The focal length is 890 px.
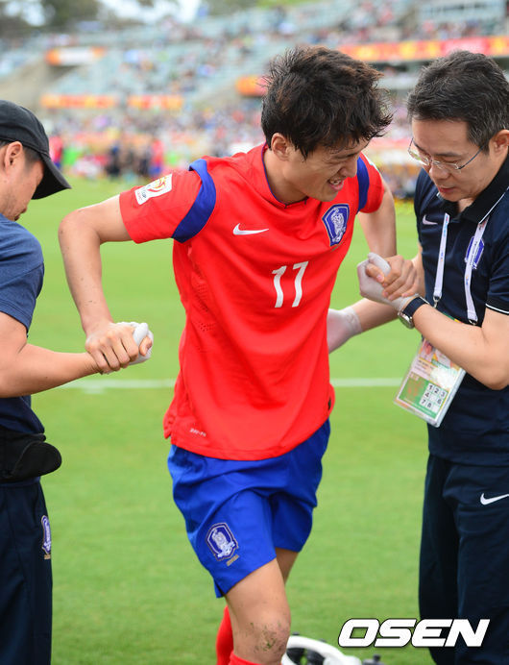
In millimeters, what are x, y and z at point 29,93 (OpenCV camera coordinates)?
(-17907, -18976, 70625)

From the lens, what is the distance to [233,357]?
10.5ft

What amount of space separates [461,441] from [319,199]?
41.9 inches

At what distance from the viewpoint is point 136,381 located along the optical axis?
29.0ft

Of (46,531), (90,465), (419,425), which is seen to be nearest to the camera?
(46,531)

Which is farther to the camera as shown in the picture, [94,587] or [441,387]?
[94,587]

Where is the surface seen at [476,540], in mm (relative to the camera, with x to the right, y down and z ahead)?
(819, 766, 3271)

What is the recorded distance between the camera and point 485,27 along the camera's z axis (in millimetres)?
51500

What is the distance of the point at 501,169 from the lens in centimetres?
316

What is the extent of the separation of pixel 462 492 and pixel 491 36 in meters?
49.3

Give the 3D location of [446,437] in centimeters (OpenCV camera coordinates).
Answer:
(74, 41, 342)

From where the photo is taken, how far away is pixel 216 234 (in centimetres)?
307

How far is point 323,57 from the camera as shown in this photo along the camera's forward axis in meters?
2.96

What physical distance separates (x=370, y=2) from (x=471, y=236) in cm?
6409

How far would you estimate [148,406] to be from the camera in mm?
7961

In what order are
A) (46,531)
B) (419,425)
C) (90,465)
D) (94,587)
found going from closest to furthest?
(46,531) → (94,587) → (90,465) → (419,425)

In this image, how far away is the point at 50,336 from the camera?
10.2 metres

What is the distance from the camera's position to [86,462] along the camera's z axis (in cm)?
652

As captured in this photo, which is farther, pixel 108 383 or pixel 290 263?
pixel 108 383

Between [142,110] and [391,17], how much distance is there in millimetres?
17640

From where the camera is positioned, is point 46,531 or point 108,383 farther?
point 108,383

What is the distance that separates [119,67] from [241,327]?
6976 centimetres

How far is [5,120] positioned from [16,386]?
86 cm
